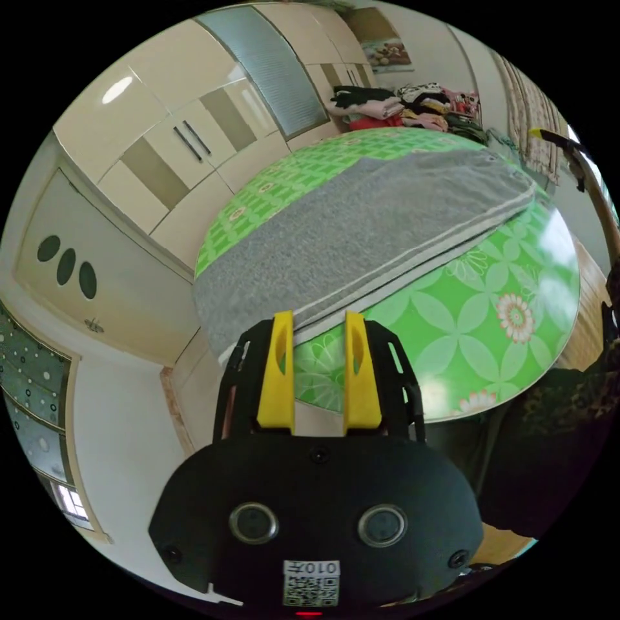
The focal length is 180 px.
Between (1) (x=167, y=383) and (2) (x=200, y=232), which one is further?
(1) (x=167, y=383)

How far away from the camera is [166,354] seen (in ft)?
5.396

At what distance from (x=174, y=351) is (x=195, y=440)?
1.005 m

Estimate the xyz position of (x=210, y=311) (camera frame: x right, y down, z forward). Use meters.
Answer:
(-0.195, -0.007, 0.315)

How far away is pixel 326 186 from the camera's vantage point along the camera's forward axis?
382mm

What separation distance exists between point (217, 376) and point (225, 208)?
1293mm

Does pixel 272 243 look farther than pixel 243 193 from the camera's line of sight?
No

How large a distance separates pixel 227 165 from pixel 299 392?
1157 mm

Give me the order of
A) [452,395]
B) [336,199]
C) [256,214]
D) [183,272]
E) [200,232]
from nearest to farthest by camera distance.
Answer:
[452,395] → [336,199] → [256,214] → [200,232] → [183,272]

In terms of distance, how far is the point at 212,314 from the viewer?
308 mm

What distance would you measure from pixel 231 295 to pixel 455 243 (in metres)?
0.380

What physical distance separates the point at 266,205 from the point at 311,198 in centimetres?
16.5

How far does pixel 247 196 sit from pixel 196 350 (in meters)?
1.673

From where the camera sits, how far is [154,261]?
45.85 inches

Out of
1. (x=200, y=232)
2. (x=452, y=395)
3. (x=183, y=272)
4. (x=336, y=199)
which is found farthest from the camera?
(x=183, y=272)

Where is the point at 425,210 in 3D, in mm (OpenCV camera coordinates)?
(195, -181, 246)

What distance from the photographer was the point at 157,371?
1.627 metres

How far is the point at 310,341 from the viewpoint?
23.1 cm

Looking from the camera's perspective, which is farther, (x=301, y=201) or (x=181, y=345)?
(x=181, y=345)

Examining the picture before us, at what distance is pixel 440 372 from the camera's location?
0.161 m

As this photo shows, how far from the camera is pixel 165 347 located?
160.1cm

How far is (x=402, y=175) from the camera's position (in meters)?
0.306

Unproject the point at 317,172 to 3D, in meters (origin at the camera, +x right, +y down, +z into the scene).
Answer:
(0.015, -0.442, 0.461)
